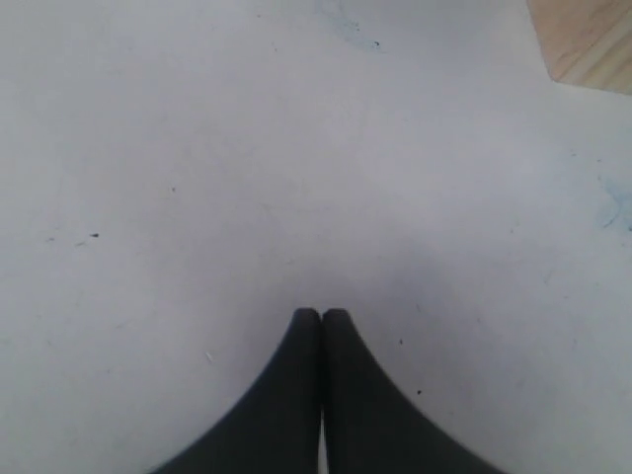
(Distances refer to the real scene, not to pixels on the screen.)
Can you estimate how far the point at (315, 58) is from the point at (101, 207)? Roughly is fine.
4 in.
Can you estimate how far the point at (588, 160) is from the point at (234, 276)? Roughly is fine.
6 in.
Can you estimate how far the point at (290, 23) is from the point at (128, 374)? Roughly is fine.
6 in.
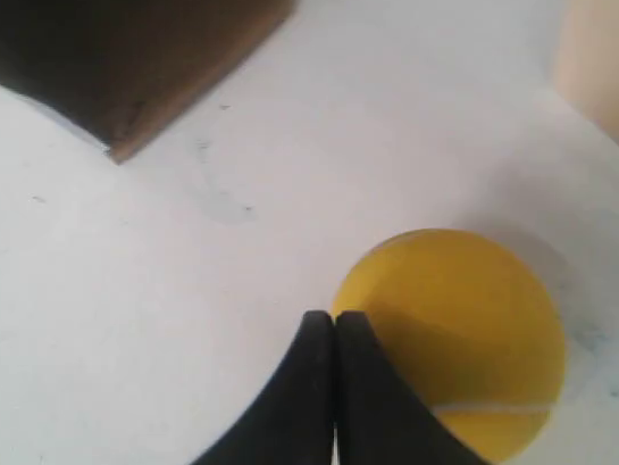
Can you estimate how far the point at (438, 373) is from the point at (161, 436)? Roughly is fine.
4 in.
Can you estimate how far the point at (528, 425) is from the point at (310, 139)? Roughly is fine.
5 in.
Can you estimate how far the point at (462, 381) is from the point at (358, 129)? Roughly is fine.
5 in.
